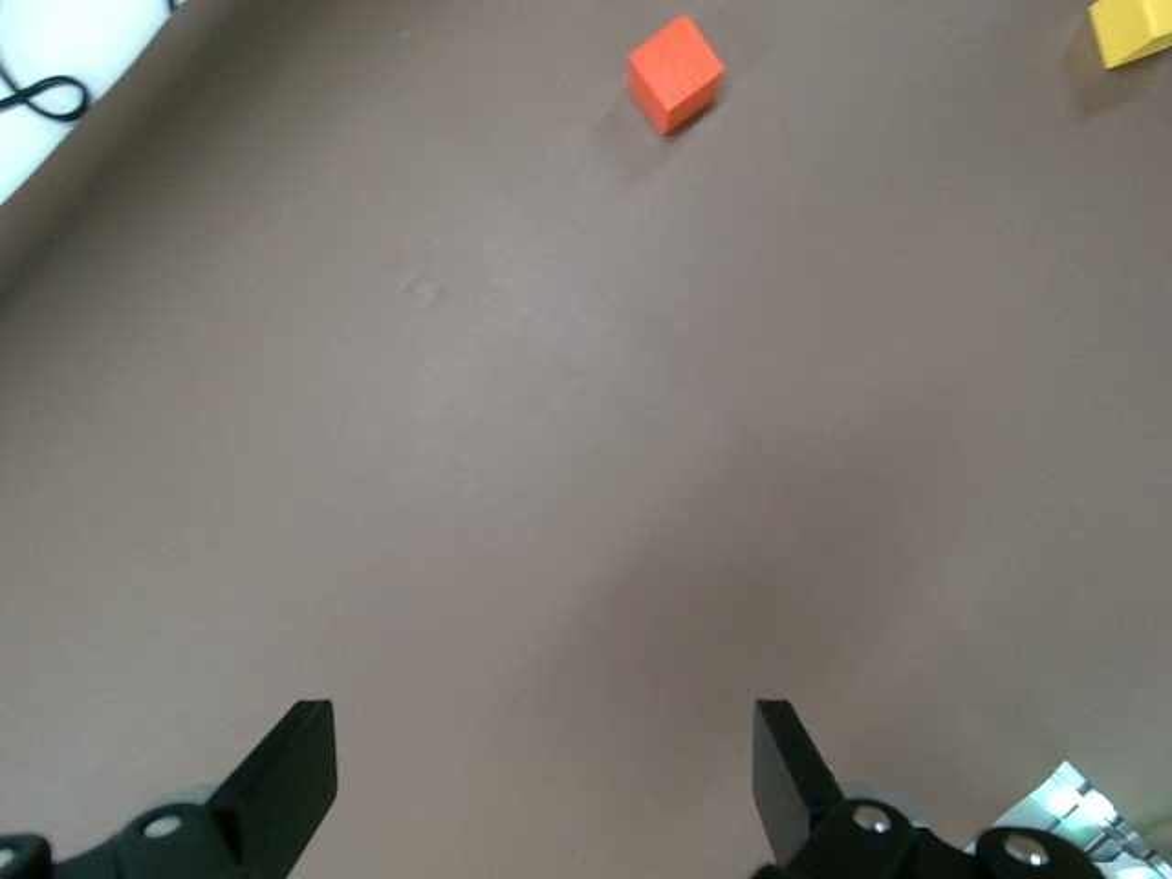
Q: To pick up the orange cube, how wide is it across? (in millimetres) A rough figure will do. Digits only.
A: 63
Q: Where along the depth axis is the orange cube, counting from the camera? (in millimetres) A rough figure will do. Digits only.
A: 498
Q: Depth reading at the table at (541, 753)? (in millimetres) A rough figure will do. Digits only.
A: 583
